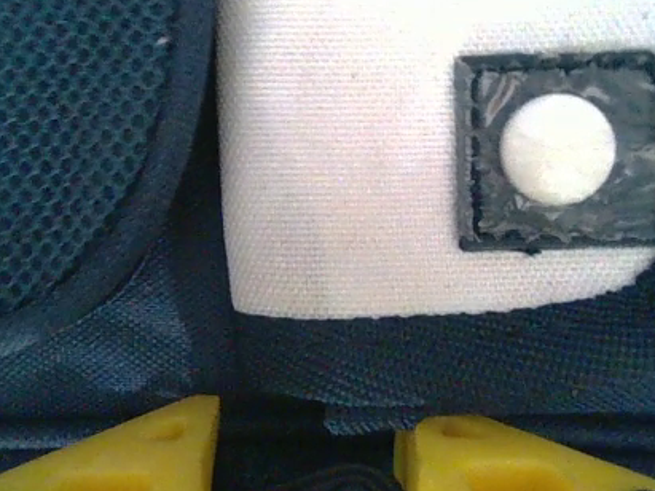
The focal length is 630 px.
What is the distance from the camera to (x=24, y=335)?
0.070 meters

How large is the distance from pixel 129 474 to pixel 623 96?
2.87 inches

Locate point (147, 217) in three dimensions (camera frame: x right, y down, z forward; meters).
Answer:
(-0.022, -0.003, 0.074)

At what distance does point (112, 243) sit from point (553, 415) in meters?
0.064

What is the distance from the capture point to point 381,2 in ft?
0.250

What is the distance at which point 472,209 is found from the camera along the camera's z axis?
0.078 meters

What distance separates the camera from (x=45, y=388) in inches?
3.57

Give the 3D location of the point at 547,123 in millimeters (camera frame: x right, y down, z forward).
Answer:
(26, -15, 75)

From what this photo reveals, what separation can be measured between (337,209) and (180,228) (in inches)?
0.93

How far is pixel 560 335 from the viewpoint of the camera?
8.1 cm

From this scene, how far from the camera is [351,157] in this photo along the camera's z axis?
78 mm

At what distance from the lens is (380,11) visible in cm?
7.6

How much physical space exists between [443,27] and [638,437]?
0.063 m

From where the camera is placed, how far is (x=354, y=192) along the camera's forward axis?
7.9cm

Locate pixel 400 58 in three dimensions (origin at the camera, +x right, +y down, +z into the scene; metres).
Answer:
(0.009, -0.023, 0.077)

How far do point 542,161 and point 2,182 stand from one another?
6.4cm

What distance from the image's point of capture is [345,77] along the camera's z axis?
0.253ft

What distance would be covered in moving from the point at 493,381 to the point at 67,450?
5.3cm
